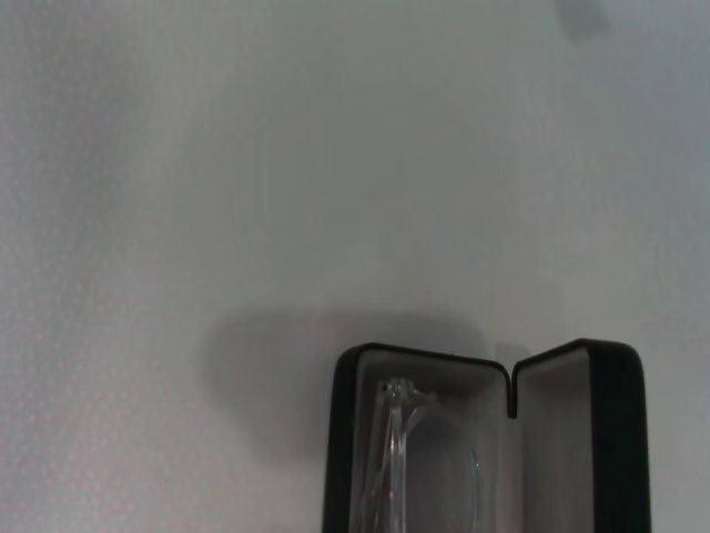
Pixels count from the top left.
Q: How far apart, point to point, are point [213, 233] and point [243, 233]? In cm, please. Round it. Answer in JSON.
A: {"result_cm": 1}
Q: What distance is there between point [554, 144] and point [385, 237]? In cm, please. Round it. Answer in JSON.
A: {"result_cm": 10}
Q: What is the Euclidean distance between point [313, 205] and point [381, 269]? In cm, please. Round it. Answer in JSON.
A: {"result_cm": 4}
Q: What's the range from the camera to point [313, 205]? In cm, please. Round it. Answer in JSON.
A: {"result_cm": 25}
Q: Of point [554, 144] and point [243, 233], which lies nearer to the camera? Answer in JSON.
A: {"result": "point [243, 233]"}
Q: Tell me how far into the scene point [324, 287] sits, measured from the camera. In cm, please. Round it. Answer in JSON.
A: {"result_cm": 25}
